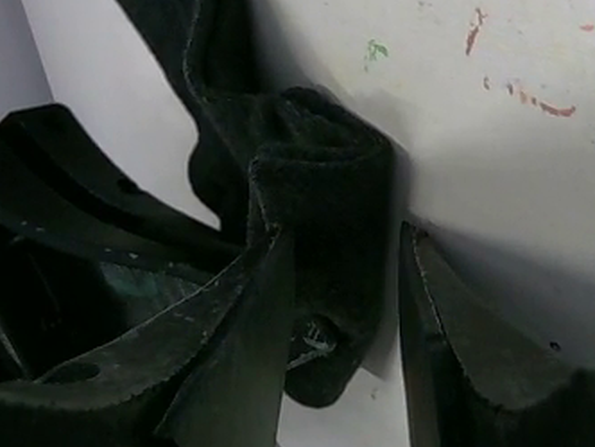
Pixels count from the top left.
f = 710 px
Checking: how far is the point at (223, 282) from my camera right now?
=> The range from the camera to the point at (223, 282) is 112 mm.
Between the point at (445, 311) and the point at (441, 121), what's closest to the camera?
=> Between the point at (445, 311) and the point at (441, 121), the one more in the foreground is the point at (445, 311).
How far into the scene is the point at (198, 302), counting from the camera?
=> The scene depth at the point at (198, 302) is 103 mm.
How much distance separates the camera from the point at (529, 99)?
=> The depth of the point at (529, 99) is 100 mm.
